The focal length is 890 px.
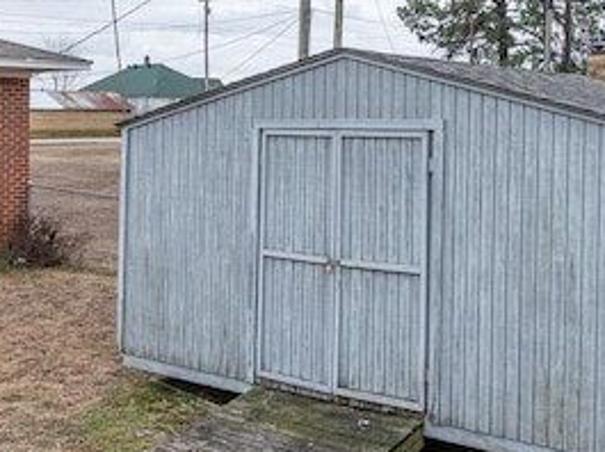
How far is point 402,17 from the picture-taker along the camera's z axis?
32347 mm

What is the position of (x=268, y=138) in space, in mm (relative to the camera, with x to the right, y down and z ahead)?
(-219, -597, 6038)

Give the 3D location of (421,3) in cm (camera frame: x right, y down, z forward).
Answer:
(431, -808, 3157)

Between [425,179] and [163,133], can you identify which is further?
[163,133]

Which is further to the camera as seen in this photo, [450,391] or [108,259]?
[108,259]

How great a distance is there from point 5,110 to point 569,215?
9.55 meters

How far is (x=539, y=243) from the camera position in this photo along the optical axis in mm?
4762

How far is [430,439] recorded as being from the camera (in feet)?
17.6

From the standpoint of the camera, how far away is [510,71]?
6.17m

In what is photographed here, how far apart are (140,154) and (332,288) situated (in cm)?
208

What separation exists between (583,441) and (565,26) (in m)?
29.7

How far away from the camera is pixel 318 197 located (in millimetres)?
5764

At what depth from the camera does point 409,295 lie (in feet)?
17.6

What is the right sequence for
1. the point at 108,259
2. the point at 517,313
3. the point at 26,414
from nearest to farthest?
the point at 517,313 < the point at 26,414 < the point at 108,259

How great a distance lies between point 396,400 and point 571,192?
66.2 inches

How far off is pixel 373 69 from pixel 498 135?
96cm

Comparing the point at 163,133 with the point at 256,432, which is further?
the point at 163,133

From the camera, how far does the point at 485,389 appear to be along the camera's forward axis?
16.5 ft

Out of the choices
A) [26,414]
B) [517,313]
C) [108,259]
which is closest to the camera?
[517,313]

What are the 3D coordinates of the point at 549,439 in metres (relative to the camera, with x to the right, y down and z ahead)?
(1.31, 1.12, 4.76)

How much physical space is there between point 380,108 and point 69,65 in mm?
8630

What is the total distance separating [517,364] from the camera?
487 cm

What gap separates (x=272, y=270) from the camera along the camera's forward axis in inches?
238
